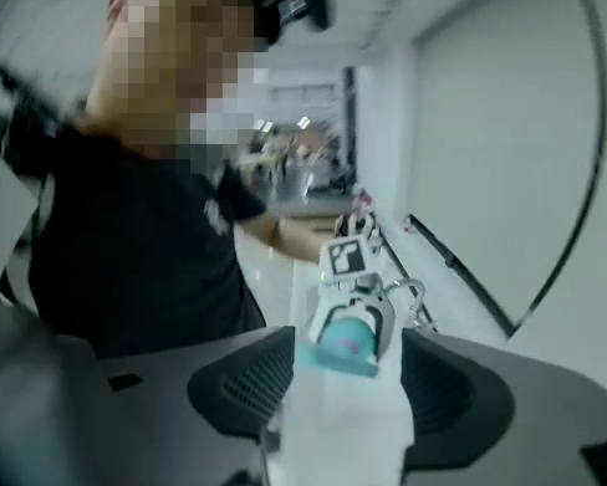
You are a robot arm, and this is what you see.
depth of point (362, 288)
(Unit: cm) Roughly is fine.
27 centimeters
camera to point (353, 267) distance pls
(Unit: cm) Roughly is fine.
27 centimeters
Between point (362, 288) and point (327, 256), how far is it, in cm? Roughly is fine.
7 centimeters
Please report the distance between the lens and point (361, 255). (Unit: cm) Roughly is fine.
27 centimeters
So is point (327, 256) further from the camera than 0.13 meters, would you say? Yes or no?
yes
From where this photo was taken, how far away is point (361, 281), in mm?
272 millimeters
